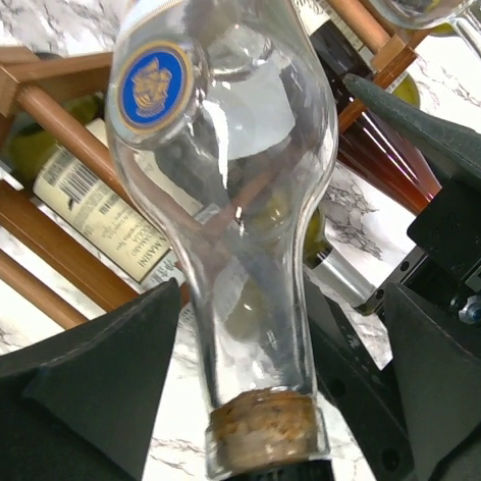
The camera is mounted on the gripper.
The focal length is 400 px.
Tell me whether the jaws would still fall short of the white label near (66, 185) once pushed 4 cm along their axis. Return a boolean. true
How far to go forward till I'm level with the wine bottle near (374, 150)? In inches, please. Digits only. 6.5
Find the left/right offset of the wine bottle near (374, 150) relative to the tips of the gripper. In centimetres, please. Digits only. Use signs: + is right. +6.3
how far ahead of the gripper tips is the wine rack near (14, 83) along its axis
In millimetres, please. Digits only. 72
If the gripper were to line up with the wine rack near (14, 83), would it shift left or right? left
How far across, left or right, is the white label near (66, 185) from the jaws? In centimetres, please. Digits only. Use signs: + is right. -12.0
